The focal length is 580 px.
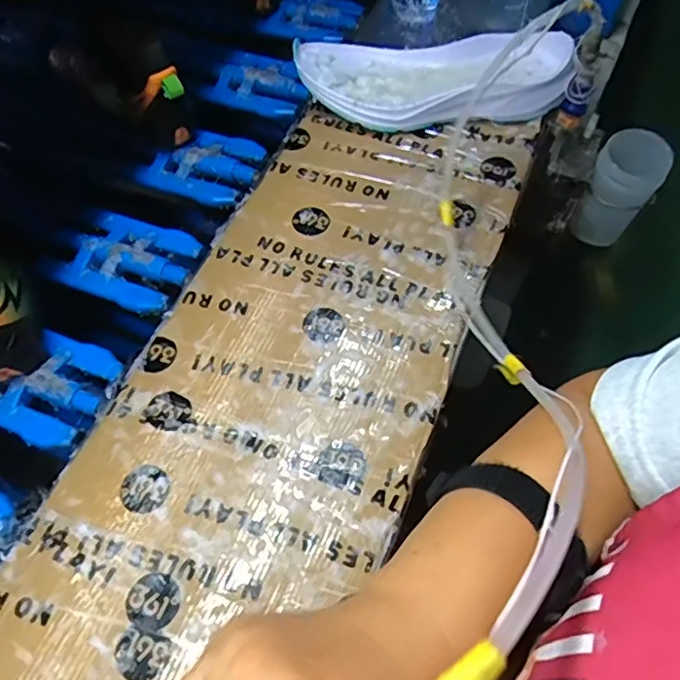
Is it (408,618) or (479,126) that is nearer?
(408,618)

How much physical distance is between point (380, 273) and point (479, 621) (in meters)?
0.328

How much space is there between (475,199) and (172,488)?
36.6 centimetres

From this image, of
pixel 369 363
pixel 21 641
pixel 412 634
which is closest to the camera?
pixel 412 634

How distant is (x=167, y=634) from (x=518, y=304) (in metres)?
1.248

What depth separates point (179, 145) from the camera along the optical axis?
24.69 inches

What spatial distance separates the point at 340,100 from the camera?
56.2 cm

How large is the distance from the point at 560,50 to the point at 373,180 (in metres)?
0.237

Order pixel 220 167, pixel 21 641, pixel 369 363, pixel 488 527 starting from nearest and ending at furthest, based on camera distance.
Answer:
pixel 488 527, pixel 21 641, pixel 369 363, pixel 220 167

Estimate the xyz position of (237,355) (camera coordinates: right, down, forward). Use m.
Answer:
(-0.082, 0.012, 0.461)

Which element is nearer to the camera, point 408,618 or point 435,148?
point 408,618

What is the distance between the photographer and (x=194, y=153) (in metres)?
0.625

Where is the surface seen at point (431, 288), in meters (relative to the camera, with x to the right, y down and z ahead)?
(0.078, -0.044, 0.490)

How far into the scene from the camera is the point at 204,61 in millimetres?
709

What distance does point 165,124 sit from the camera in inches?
23.53

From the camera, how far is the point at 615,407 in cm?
28.7

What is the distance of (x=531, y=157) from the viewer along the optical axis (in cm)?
57.8

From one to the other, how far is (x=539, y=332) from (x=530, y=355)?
0.253 ft

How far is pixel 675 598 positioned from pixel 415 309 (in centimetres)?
31.2

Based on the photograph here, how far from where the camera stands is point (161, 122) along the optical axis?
23.42 inches

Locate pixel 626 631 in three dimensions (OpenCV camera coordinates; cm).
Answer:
(10.1, 10.3, 20.2)

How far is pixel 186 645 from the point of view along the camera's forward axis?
36.0 cm

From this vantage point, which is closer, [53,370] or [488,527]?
[488,527]
